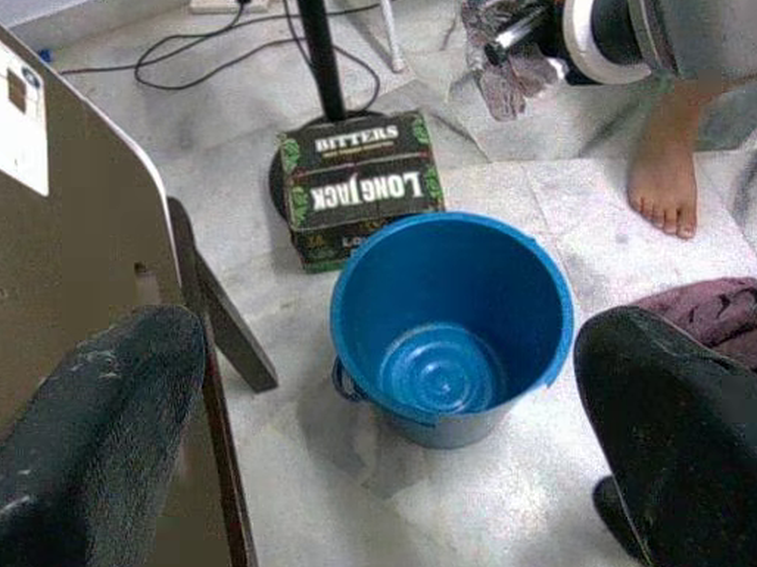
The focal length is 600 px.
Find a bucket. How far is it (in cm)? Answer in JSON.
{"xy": [448, 321], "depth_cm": 87.2}
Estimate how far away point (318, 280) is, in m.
0.951
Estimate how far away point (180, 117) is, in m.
1.135
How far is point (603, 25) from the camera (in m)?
0.295
